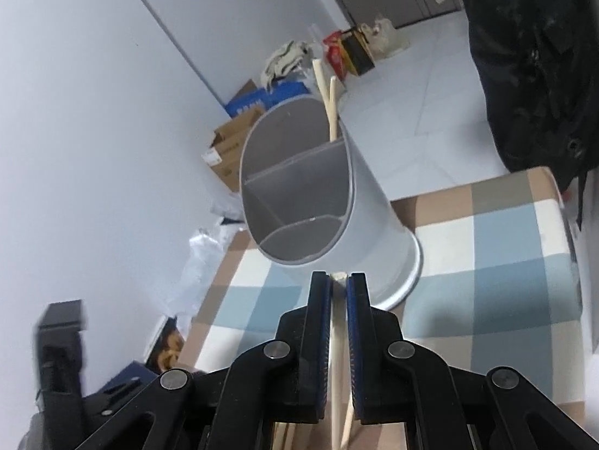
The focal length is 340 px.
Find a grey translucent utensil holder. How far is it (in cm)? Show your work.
Location: (316, 234)
Edges: (262, 253), (375, 180)
Apparent size = sqrt((375 - 262)^2 + (253 - 180)^2) = 135 px
Physical size: about 10.7 cm
Distance from the camera = focal length * physical size / apparent size = 340 * 10.7 / 135 = 26.9 cm
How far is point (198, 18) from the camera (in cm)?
129.0
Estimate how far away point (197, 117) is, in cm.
127.0
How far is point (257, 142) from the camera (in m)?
0.292
